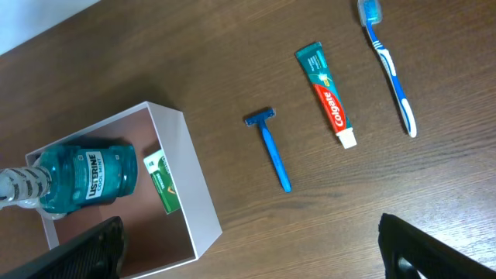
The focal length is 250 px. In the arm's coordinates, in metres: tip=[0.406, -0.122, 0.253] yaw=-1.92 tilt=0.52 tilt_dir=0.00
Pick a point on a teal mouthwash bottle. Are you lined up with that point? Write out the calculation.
Teal mouthwash bottle: pixel (80, 177)
Spot straight below the gripper: (281, 175)
Gap right in the image ≈ -0.221 m
Gap up in the image ≈ -0.002 m
Image right, in the arm's axes = (cos(yaw), sin(yaw)) = (cos(-1.92), sin(-1.92)) = (-0.342, -0.940)
Image up, in the arm's axes = (-sin(yaw), cos(yaw)) = (0.940, -0.342)
Move = gap right · image right + gap up · image up = -0.221 · (-0.342, -0.940) + (-0.002) · (0.940, -0.342) = (0.074, 0.208) m
Target = tip + move = (0.406, -0.122) + (0.074, 0.208) = (0.480, 0.086) m
Length of the move = √(0.074² + 0.208²) = 0.221 m
Lined up (within 0.02 m)? 0.221 ≥ 0.02, so no
